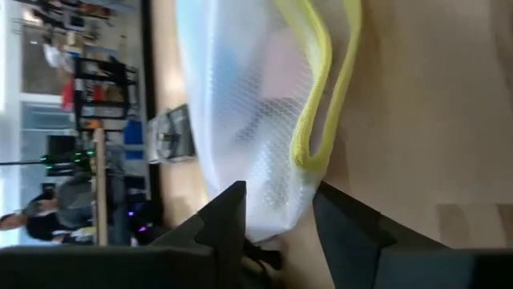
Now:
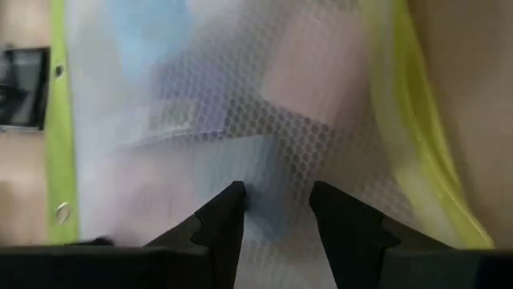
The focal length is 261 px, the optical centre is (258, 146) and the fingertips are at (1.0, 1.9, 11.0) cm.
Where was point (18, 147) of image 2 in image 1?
[182, 170]
